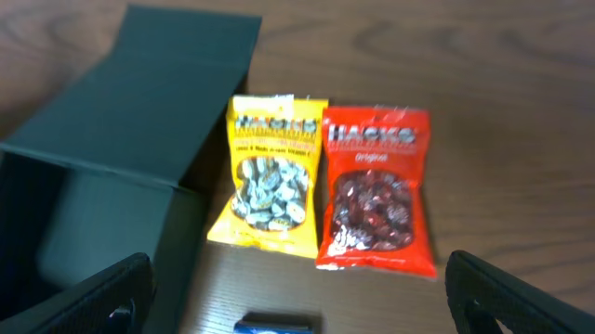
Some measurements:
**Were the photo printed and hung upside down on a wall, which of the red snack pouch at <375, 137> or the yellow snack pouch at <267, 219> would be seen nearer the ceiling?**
the yellow snack pouch

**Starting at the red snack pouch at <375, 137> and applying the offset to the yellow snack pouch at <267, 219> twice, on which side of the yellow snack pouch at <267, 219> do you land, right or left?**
left

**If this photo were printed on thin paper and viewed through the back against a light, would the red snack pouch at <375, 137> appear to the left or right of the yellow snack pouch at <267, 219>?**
left

